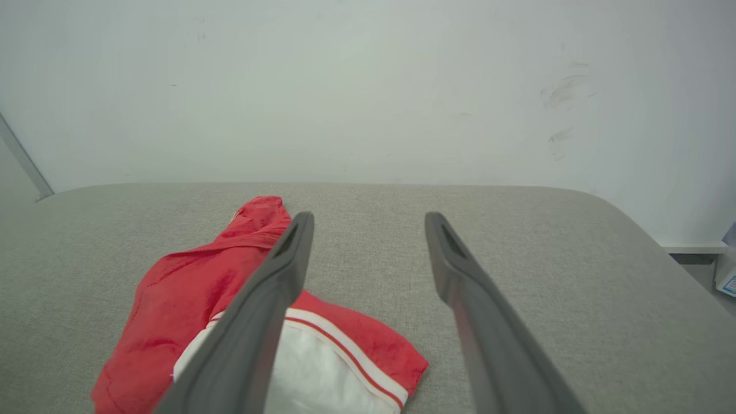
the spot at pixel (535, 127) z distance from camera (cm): 58.9
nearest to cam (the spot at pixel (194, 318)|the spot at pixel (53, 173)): spot at pixel (194, 318)
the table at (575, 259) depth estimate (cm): 31.5
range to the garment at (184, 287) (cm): 23.2
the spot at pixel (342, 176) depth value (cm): 70.7
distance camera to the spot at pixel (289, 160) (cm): 70.0
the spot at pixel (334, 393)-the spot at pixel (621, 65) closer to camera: spot at pixel (334, 393)
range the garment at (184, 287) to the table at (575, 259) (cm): 40.3
